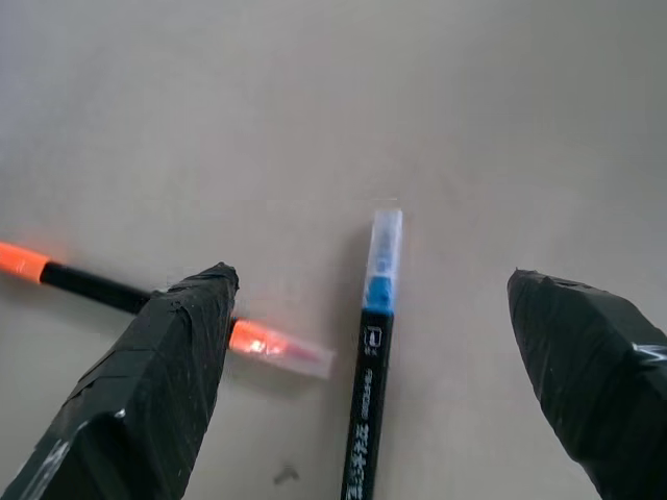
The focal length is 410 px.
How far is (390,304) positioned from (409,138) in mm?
59

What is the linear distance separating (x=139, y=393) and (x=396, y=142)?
0.117 meters

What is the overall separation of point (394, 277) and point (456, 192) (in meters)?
0.036

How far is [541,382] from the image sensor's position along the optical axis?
0.084m

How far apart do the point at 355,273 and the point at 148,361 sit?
8.6 cm

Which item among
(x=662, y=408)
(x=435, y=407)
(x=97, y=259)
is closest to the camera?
(x=662, y=408)

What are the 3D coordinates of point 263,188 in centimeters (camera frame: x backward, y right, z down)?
(-15.2, -2.4, -2.3)

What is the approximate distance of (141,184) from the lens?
0.528 ft

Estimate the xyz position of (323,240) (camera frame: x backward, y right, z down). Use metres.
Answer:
(-0.143, -0.002, -0.003)

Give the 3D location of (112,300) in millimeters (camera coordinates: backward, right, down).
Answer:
(-150, -80, 19)

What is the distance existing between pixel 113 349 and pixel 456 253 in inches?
4.04

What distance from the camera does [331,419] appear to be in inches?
5.18

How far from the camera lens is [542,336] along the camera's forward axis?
0.085 meters

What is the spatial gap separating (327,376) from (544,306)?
0.070 m

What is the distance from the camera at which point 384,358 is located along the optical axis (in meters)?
0.127

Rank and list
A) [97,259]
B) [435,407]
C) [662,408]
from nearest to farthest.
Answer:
[662,408]
[435,407]
[97,259]

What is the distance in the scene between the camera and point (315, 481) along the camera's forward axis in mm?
128

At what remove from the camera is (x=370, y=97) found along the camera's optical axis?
0.151 metres

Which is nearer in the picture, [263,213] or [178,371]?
[178,371]

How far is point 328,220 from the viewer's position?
0.474ft

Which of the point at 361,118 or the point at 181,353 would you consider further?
the point at 361,118

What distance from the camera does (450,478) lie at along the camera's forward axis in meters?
0.120

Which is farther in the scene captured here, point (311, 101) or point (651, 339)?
point (311, 101)
